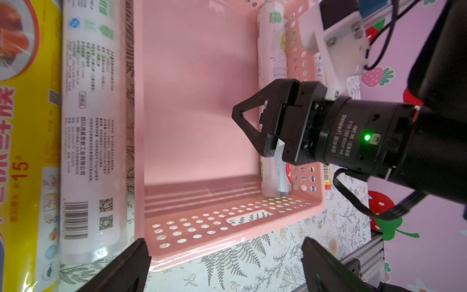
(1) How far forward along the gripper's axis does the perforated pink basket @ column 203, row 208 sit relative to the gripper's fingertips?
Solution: 10.9 centimeters
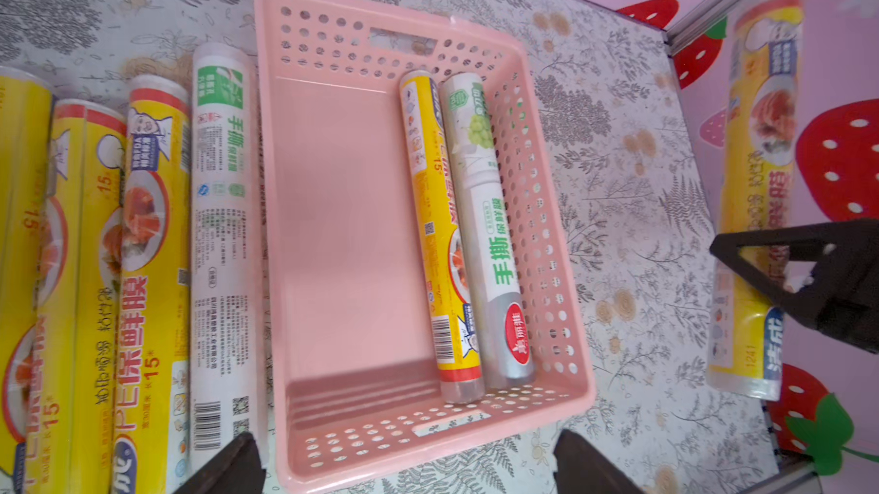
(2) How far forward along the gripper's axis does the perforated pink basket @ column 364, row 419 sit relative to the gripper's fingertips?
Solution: 12.9 centimeters
